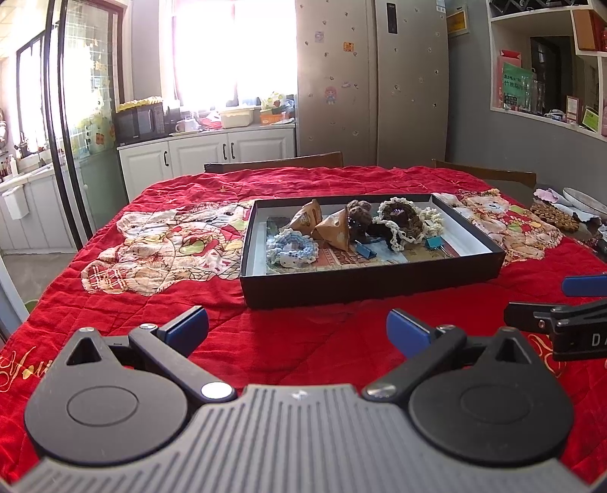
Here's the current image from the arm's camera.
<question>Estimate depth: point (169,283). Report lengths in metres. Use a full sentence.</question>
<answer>The distance between the lens and point (169,283) is 0.326 metres.</answer>
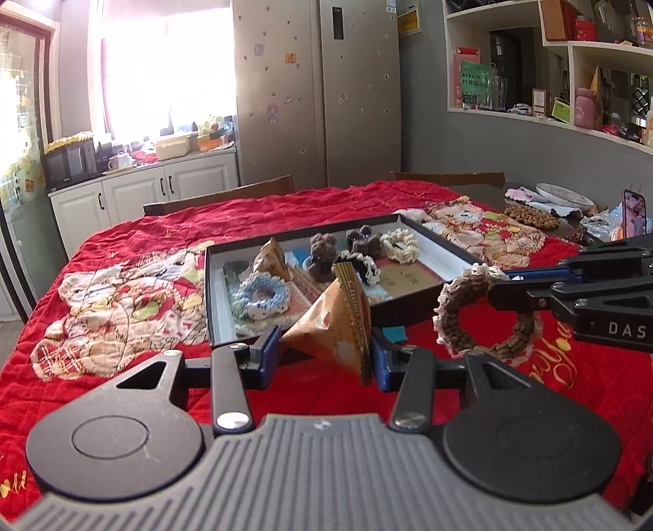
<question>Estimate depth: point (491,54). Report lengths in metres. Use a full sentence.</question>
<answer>The distance between the lens and point (491,54) is 1.176 metres.</answer>
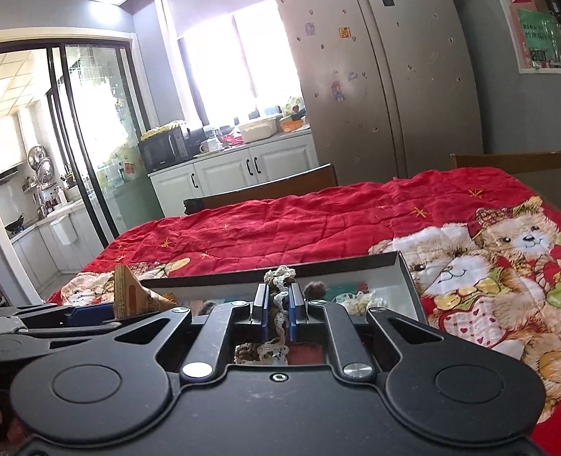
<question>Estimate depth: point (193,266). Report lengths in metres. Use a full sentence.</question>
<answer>The distance between the lens and point (193,266) is 0.418 metres.</answer>
